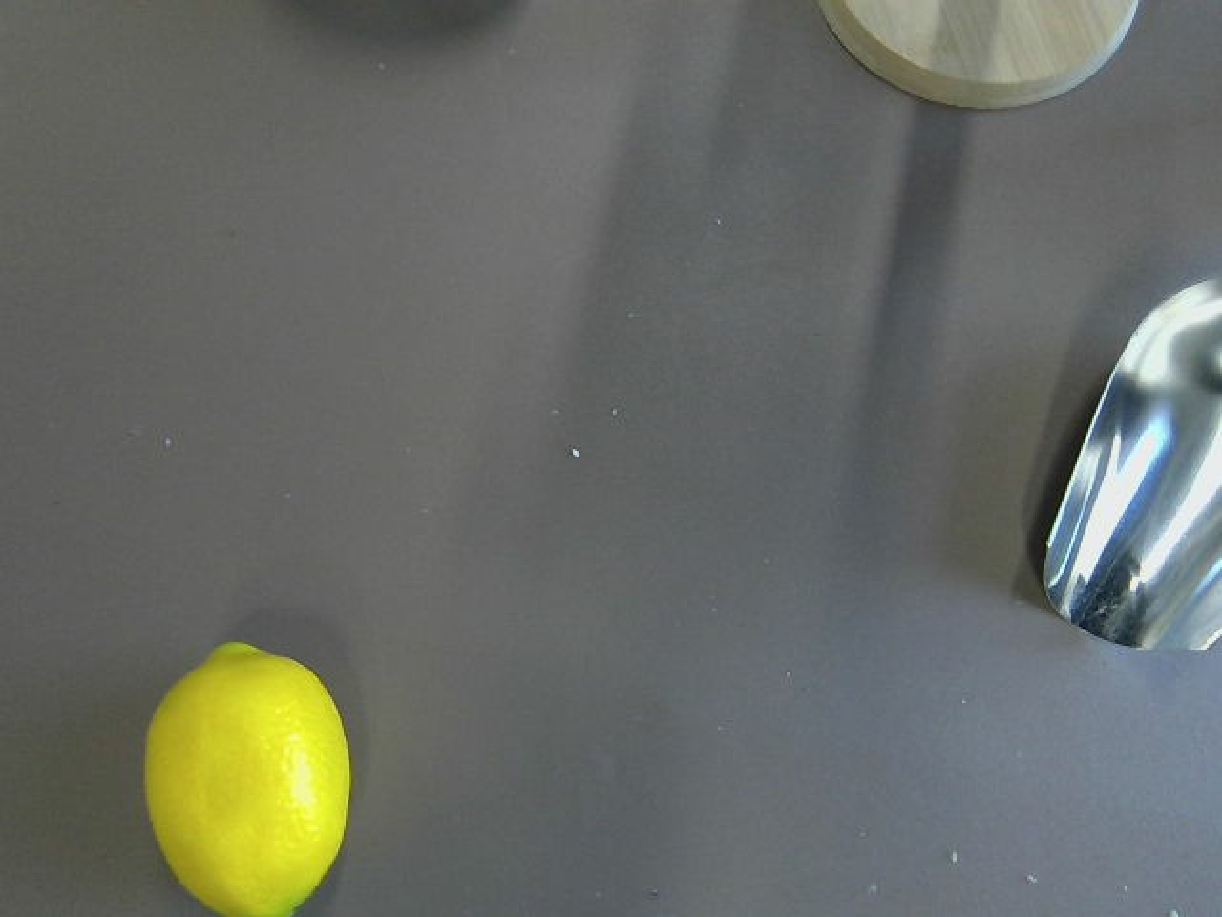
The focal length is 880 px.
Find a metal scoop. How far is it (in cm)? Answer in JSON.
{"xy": [1146, 478], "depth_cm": 33.1}
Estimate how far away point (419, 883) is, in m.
0.32
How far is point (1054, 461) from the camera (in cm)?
35.8
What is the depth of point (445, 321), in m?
0.37
